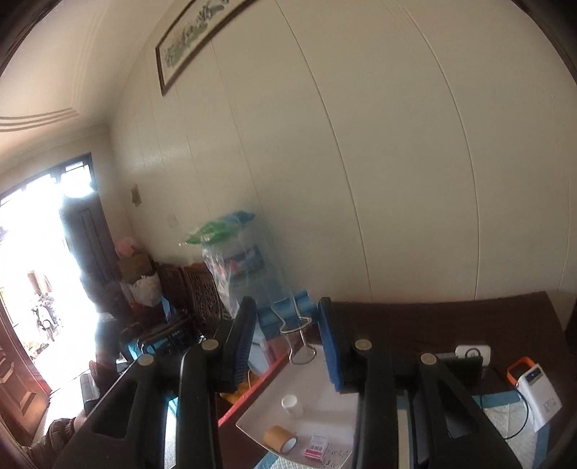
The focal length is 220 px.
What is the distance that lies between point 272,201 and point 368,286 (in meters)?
0.48

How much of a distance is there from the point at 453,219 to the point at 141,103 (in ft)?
6.75

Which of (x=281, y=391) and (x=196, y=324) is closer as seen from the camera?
(x=281, y=391)

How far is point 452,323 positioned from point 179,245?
1.62m

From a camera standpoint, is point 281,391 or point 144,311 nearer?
point 281,391

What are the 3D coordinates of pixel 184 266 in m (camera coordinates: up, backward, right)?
(-0.162, -1.424, -0.715)

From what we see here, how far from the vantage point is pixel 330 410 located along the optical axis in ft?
1.22

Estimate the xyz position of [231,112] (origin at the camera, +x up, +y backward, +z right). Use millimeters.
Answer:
(545, -793, -233)

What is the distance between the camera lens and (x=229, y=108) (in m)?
0.79

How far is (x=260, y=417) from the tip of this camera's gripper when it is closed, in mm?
450

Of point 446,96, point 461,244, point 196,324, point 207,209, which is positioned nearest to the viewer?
point 446,96

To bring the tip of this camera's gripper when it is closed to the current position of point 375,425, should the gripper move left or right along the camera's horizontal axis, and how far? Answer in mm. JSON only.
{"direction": "right", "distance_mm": 22}

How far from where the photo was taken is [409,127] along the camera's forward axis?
0.48 meters

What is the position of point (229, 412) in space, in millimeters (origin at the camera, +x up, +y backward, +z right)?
(-433, -435, -147)

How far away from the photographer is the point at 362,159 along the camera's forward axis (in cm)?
59.5

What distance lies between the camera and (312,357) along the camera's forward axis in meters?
0.55

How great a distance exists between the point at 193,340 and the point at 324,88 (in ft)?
5.36

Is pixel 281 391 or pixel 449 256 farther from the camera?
pixel 449 256

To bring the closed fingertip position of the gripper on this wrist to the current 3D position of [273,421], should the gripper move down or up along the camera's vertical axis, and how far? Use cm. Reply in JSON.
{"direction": "down", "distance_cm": 35.6}

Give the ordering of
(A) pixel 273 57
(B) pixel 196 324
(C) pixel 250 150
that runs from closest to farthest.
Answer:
(A) pixel 273 57, (C) pixel 250 150, (B) pixel 196 324

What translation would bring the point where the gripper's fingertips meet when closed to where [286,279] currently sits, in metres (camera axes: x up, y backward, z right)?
(-0.121, -0.827, -0.003)

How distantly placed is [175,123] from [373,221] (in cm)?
117.9

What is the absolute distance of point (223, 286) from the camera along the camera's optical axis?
79.6 centimetres

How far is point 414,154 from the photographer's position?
498 millimetres

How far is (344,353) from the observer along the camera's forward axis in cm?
7.1

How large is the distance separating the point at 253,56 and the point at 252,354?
1216mm

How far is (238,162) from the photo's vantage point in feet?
2.86
